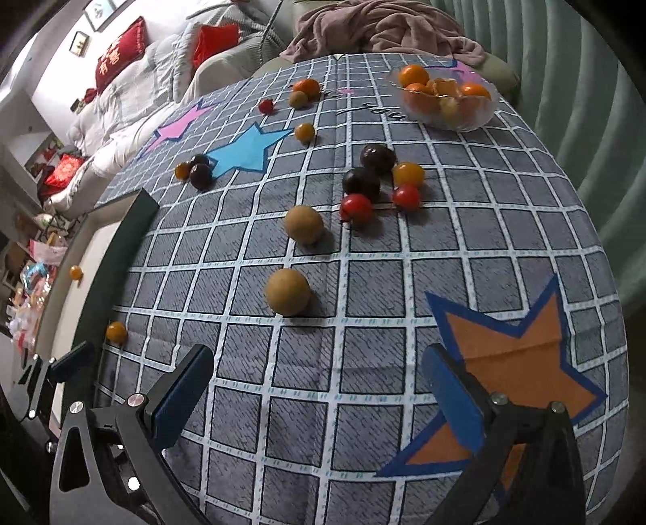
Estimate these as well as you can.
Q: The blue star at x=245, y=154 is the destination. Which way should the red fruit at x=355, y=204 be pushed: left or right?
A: Left
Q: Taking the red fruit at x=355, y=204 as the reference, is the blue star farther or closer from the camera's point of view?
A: Farther
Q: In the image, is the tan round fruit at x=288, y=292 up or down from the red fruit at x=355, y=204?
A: Down
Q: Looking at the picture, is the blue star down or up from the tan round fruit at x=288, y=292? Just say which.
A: Up
